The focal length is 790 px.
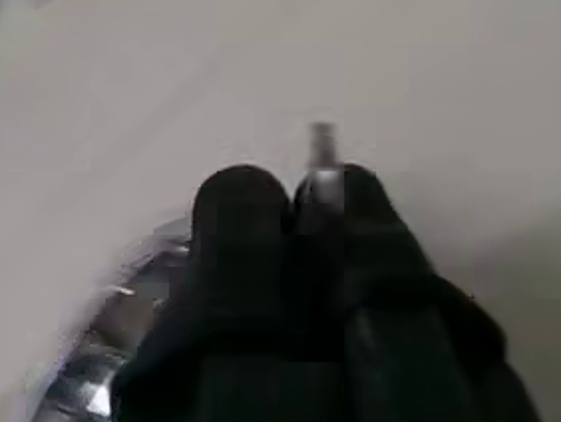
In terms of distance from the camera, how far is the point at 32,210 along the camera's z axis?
0.34m

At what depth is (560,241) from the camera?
0.433 feet

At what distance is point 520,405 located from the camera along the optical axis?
70mm

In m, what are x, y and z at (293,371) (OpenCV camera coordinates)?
(0.001, 0.013, 0.067)

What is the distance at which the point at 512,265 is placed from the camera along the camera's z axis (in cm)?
13.6

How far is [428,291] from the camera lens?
0.238 ft

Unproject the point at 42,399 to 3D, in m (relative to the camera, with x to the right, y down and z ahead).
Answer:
(-0.060, 0.047, 0.197)

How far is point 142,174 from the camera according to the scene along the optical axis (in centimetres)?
27.3

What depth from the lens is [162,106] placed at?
28.5 centimetres

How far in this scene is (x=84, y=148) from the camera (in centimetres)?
32.8

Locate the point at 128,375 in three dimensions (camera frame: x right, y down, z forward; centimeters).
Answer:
(-1.3, 1.4, 7.0)

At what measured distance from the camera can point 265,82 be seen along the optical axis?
23.4 centimetres
